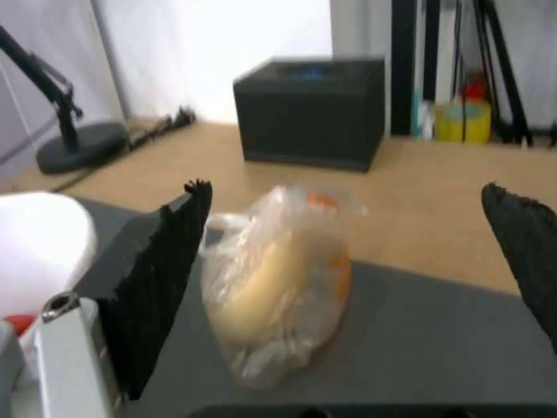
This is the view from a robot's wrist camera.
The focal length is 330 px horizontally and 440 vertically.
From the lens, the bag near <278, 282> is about 22.1 cm away.
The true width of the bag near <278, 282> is 10.6 cm.
